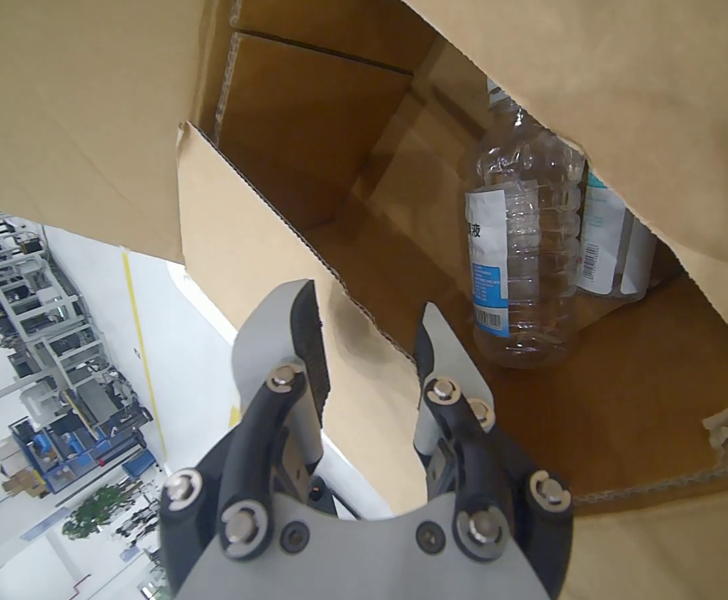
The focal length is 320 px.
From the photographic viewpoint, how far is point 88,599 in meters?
3.65

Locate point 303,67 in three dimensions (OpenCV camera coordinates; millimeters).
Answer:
(-30, -115, 158)

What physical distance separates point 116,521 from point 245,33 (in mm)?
5940

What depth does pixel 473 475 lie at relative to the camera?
0.214 feet

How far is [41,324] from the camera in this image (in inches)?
118.10

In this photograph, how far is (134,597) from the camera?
393.3 cm

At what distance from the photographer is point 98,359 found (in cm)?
336.7

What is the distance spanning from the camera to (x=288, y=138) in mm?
190

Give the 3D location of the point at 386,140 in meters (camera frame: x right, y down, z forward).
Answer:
(0.017, -0.125, 0.253)

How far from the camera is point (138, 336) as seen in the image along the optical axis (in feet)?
9.35

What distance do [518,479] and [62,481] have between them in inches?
205.65

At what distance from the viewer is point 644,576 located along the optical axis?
0.09m

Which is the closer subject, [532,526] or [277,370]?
[532,526]

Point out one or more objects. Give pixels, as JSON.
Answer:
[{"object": "blue-and-white label", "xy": [489, 259]}]

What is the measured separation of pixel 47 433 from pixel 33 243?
203.2 centimetres

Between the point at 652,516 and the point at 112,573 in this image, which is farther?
the point at 112,573

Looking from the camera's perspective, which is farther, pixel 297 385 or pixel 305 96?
pixel 305 96

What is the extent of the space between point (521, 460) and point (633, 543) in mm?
70
